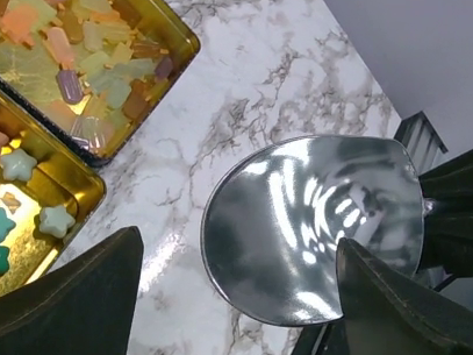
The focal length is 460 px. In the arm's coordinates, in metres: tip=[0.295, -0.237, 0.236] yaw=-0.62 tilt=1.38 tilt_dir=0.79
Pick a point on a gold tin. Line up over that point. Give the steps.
Gold tin: at (62, 179)
Spot straight below the gripper: (235, 248)
Offset right in the picture ≈ -0.005 m
Offset up in the picture ≈ 0.102 m
Picture right, in the arm's axes = (cos(yaw), sin(yaw)) = (cos(-0.62), sin(-0.62)) = (0.814, -0.581)
Picture up, in the arm's axes = (-sin(yaw), cos(yaw)) = (0.581, 0.814)
Move = offset right × picture right + offset up × picture up = -0.005 × (0.814, -0.581) + 0.102 × (0.581, 0.814) = (0.055, 0.086) m
Target = tip + move = (0.295, -0.237) + (0.055, 0.086) = (0.350, -0.151) m
Distance to move = √(0.055² + 0.086²) = 0.102 m
Lined up before the move (within 0.02 m)? 0.102 ≥ 0.02, so no
